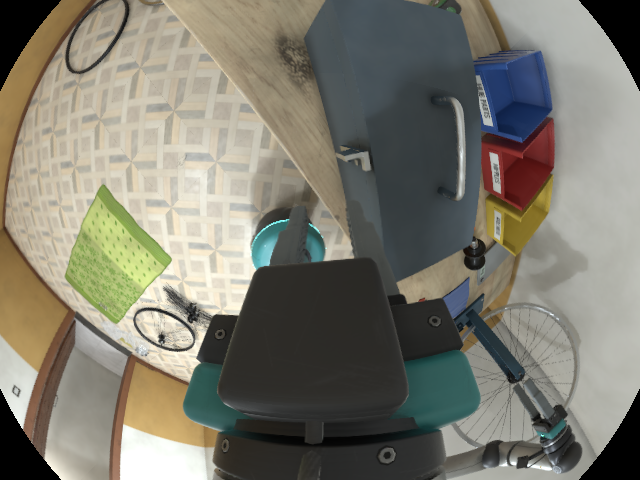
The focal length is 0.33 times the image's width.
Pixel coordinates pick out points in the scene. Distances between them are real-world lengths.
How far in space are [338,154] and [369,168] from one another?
0.04 metres

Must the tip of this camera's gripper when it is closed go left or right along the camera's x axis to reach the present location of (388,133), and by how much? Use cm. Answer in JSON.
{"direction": "right", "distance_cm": 6.2}

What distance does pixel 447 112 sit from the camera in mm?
182

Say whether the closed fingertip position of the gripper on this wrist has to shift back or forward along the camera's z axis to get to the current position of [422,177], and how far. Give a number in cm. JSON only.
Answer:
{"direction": "forward", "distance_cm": 5.0}

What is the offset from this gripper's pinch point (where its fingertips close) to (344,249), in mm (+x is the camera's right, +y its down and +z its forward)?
(171, 90, 1353)

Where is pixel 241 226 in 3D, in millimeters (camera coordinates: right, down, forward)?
(-480, -82, 1238)

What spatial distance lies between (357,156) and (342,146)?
54 millimetres

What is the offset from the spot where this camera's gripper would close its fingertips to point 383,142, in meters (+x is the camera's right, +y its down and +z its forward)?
(0.057, -0.073, 0.019)

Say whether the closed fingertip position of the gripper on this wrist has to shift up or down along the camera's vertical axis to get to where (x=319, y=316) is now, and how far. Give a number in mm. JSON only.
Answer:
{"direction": "down", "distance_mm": 36}

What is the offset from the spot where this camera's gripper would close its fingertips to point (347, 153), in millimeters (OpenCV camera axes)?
(22, -64, 31)

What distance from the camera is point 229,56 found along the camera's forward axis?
19.3cm

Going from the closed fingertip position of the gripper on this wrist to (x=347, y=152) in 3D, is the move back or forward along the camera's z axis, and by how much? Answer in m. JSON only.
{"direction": "forward", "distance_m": 0.035}

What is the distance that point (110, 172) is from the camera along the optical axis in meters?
0.80

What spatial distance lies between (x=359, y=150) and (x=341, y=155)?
20 mm

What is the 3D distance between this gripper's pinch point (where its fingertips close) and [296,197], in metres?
1.11

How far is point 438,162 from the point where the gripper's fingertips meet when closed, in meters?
0.16

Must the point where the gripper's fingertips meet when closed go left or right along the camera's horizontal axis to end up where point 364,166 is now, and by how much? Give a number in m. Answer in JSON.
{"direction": "right", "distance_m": 0.039}

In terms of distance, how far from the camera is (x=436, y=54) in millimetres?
143

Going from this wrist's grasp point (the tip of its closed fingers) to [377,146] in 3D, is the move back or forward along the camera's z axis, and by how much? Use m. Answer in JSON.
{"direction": "forward", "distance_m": 0.020}

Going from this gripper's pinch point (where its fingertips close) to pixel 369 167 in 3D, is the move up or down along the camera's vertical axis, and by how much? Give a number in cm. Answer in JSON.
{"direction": "up", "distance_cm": 5.0}
